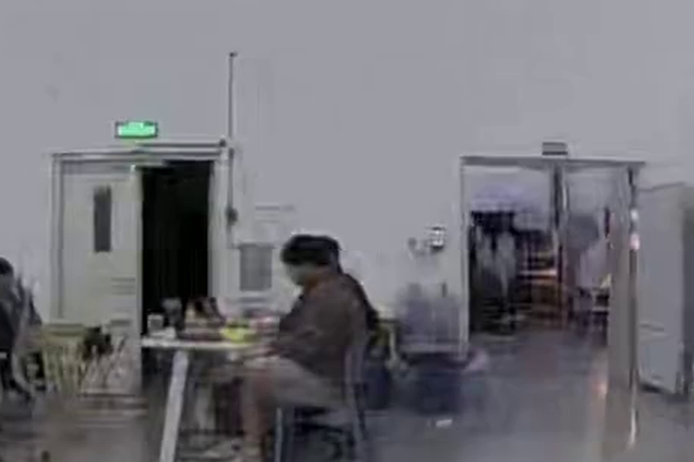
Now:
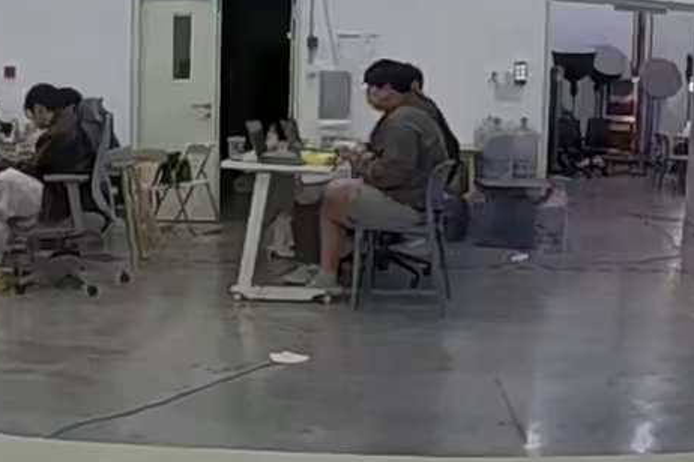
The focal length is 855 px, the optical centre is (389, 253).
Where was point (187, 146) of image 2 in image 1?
[107, 320]
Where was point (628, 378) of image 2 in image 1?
out of view
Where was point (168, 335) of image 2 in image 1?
out of view
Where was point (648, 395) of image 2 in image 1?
out of view
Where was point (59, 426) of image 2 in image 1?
out of view
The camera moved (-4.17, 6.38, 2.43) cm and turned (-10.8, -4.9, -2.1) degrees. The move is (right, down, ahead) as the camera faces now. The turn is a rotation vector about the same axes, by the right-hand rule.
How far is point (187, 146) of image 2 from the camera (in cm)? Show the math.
Same point in image 1: (107, 320)
Lens distortion: too large to triangulate
Depth by eye ≈ 701.4 cm
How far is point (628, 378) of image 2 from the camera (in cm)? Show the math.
Same point in image 1: out of view, so can't triangulate
Depth by eye ≈ 345.1 cm
